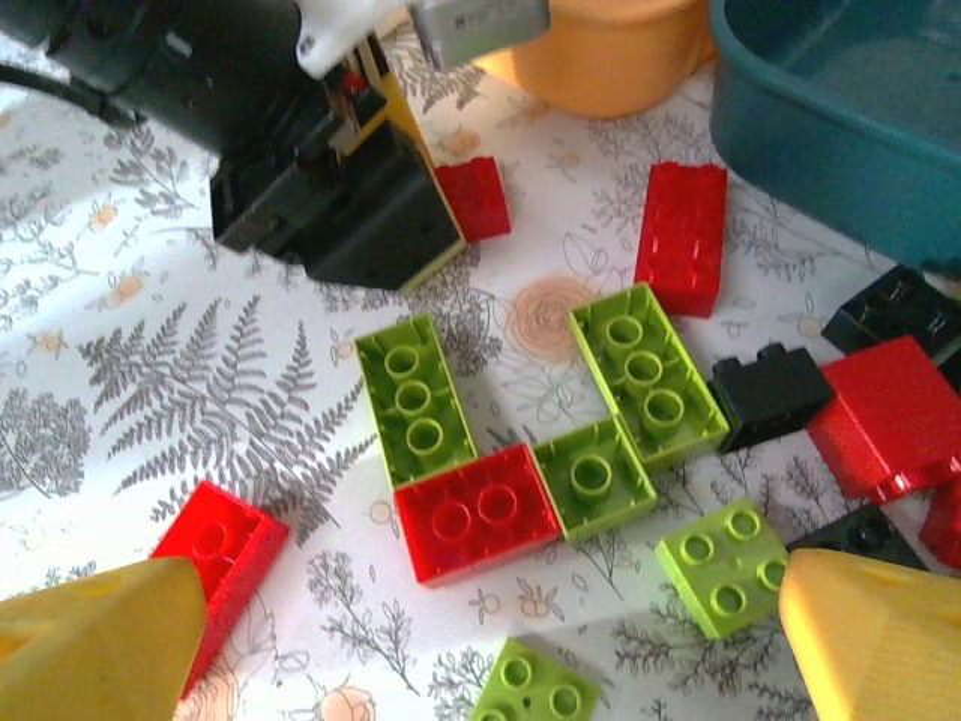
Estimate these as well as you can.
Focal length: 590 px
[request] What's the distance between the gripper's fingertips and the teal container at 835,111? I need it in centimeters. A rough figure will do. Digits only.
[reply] 19
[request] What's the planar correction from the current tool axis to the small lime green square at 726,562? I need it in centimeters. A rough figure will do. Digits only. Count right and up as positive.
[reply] 7, -6
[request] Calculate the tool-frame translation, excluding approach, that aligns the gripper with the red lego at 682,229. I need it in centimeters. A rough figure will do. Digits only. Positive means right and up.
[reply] 8, 2
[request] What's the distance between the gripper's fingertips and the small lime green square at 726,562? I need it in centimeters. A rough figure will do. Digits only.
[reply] 11
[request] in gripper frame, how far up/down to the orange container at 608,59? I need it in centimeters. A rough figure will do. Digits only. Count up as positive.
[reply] 8
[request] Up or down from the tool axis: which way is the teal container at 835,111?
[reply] up
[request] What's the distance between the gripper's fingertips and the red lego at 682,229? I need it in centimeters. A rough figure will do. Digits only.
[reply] 18
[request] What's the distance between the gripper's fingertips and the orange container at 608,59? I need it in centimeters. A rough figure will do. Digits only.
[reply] 23
